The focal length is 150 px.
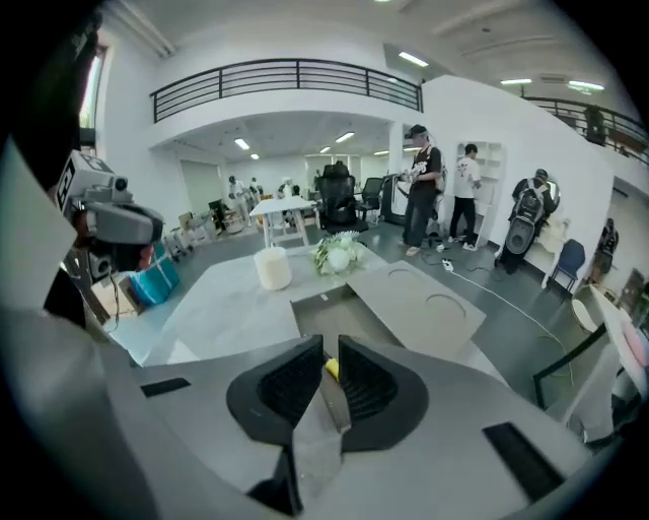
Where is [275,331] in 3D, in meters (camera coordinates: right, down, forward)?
(-0.102, 0.141, 0.280)

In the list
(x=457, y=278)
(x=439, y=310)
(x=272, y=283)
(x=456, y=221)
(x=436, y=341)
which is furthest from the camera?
(x=456, y=221)

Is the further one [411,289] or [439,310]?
[411,289]

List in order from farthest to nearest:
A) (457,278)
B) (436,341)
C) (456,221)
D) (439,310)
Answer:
(456,221) → (457,278) → (439,310) → (436,341)

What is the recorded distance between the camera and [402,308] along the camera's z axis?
0.26 meters

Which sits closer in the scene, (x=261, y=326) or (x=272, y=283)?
(x=261, y=326)

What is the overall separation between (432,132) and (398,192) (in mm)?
1983

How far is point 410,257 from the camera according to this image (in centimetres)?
193.4

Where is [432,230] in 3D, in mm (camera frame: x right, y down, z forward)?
(1990, -575, 2520)

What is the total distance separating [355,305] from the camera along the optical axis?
0.33 m

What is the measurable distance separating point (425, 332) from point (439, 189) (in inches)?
79.07

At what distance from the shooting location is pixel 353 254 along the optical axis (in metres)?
0.45

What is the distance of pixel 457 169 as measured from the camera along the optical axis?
228.0cm

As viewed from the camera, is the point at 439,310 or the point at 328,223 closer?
the point at 439,310

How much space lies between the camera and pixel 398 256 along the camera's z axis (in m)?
1.98

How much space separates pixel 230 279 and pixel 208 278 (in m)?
0.10

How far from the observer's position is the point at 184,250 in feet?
8.10

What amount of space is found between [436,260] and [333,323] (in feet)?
7.00

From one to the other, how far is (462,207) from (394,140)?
2.14 m

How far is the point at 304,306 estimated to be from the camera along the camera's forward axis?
12.51 inches

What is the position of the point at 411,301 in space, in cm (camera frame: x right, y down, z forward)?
(16.5, 7.9, 27.2)

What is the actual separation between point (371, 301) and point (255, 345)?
0.24 meters

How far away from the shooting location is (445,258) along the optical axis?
6.037 feet
